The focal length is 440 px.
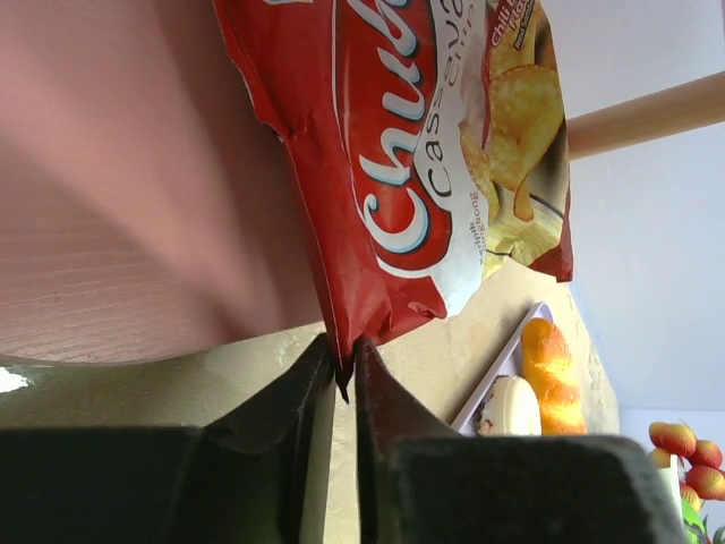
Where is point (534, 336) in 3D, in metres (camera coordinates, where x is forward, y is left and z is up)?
(0.377, -0.141, -0.052)

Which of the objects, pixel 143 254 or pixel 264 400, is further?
pixel 143 254

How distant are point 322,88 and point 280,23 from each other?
0.022 metres

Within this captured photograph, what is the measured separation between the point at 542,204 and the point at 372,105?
0.153m

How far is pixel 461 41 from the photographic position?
0.196 meters

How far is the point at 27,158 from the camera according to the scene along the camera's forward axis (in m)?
0.097

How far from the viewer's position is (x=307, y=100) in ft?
0.428

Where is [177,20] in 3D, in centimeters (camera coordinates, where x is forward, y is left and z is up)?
(13.4, 5.9, 7.8)

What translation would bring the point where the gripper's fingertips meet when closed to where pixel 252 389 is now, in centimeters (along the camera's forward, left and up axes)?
(2.2, 3.7, -1.9)

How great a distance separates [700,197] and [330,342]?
1.682 feet

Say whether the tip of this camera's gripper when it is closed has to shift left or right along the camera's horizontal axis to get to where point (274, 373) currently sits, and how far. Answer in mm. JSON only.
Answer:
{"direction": "left", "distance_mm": 31}

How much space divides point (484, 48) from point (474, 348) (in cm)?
21.1

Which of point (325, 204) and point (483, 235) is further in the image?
point (483, 235)

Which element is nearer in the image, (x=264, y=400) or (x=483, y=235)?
(x=264, y=400)

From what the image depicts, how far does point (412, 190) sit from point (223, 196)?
0.236 ft

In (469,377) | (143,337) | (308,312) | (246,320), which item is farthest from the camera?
(469,377)

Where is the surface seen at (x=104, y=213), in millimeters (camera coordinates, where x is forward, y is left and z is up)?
(109, 66, 15)

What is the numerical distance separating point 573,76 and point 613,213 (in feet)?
0.611

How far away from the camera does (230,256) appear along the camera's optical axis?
0.455ft

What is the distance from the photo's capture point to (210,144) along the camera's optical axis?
138mm

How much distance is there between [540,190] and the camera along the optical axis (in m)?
0.263

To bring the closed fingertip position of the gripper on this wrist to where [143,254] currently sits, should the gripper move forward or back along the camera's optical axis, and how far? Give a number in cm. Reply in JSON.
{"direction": "back", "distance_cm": 3.2}

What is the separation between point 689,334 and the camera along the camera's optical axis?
0.655m

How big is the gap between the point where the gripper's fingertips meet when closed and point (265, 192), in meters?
0.061

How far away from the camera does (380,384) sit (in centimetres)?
10.4

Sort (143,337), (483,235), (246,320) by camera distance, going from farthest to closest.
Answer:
(483,235) > (246,320) > (143,337)

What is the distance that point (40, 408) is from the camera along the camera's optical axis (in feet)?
0.376
